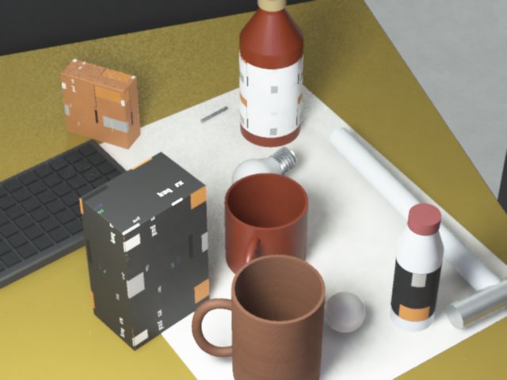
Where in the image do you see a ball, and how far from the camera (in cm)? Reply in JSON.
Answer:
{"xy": [344, 312], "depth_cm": 119.7}

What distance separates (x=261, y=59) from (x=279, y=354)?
0.369 meters

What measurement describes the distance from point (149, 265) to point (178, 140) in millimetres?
312

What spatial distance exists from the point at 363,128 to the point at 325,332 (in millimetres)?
315

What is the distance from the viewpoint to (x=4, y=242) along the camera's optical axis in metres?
1.290

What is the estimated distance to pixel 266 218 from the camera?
1.319m

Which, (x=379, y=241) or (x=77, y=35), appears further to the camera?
(x=77, y=35)

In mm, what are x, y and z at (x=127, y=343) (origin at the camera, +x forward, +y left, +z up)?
(1209, 121, -147)

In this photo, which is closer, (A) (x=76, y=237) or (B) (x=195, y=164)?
(A) (x=76, y=237)

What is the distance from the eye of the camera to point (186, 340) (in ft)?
3.989

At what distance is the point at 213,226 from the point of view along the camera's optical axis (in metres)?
1.332

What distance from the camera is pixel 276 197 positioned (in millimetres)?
1296

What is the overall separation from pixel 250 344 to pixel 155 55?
1.799ft

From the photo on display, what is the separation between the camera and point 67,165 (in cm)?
137.9

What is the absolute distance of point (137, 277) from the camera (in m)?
1.146

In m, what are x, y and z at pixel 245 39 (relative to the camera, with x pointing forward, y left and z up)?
(1.352, 0.009, 0.161)

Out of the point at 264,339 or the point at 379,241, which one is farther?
the point at 379,241

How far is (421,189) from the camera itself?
4.520 ft
